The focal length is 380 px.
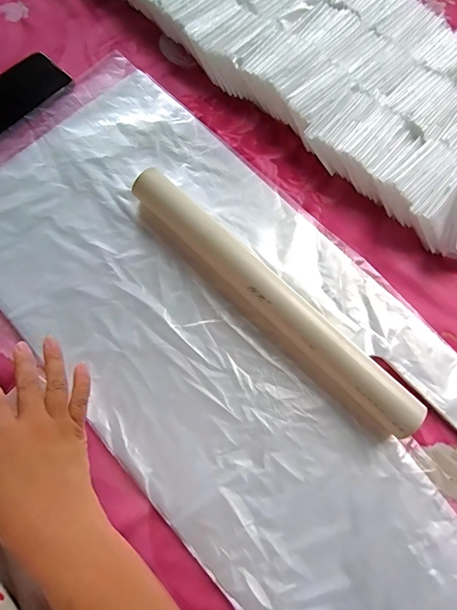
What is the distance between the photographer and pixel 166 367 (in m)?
0.396

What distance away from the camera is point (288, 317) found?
37.9 cm

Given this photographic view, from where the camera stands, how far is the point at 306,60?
44.2cm

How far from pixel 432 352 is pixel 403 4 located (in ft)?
1.485

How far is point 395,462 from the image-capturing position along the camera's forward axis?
1.254 ft

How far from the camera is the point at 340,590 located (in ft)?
1.183

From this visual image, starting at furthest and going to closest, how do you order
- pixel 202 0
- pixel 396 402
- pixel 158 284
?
pixel 202 0 → pixel 158 284 → pixel 396 402

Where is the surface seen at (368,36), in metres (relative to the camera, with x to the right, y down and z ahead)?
(0.182, -0.349, 0.460)

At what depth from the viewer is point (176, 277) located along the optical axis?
41.3 cm

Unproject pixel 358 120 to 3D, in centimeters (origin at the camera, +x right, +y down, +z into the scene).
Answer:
(15.3, -21.9, 43.0)

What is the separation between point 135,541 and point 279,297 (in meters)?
0.247

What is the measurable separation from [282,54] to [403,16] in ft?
0.594

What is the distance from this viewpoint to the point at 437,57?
0.450 meters

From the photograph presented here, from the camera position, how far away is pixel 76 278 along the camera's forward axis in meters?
0.405

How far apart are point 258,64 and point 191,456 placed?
1.453 feet

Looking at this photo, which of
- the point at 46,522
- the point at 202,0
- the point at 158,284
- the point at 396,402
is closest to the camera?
the point at 46,522

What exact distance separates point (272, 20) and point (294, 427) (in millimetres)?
486

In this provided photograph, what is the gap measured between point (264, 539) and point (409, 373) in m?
0.205

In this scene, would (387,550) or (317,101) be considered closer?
(387,550)

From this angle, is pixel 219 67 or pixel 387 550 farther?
pixel 219 67

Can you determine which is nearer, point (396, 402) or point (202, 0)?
point (396, 402)

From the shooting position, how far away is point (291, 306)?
378mm

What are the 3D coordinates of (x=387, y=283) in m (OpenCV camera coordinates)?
(0.174, -0.026, 0.426)
